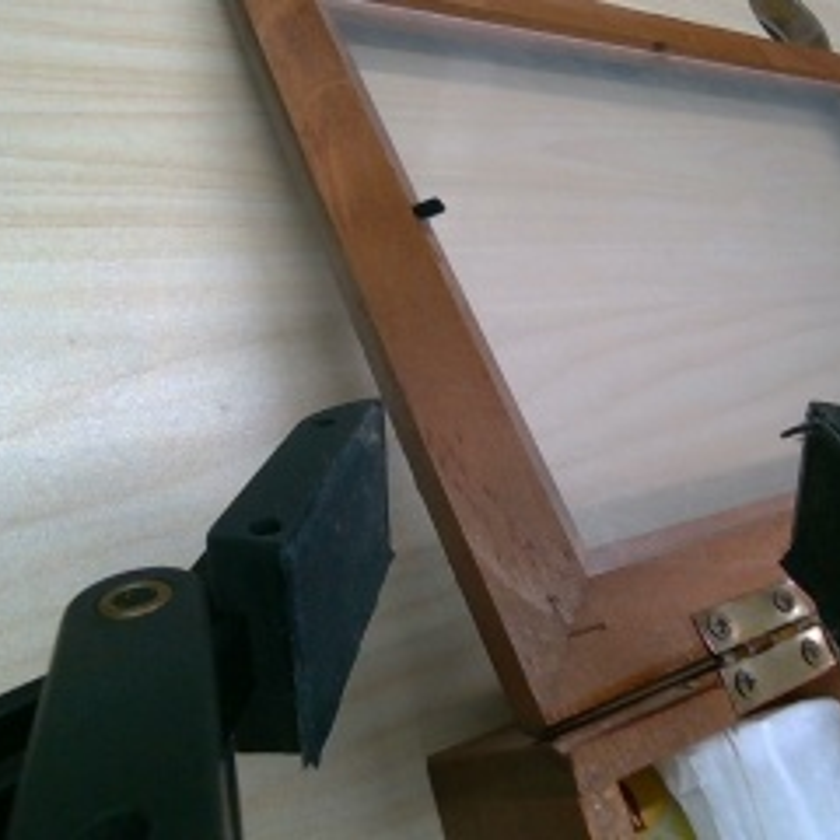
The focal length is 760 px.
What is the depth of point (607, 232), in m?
0.22
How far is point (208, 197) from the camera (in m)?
0.16
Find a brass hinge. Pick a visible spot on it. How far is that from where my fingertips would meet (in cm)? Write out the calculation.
Where the fingertips would meet: at (596, 471), depth ≈ 11.4 cm
Brass hinge: at (761, 631), depth ≈ 12.3 cm
Forward = object depth - fingertip depth = 12.3 - 11.4 = 0.9 cm
Right of the fingertips ≈ 2.8 cm
Down from the fingertips ≈ 2.7 cm
Straight-line distance = sqrt(forward^2 + right^2 + down^2) = sqrt(0.9^2 + 2.8^2 + 2.7^2) = 4.0 cm
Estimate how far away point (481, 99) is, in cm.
21.8
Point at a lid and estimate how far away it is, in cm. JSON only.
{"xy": [705, 250], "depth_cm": 24.0}
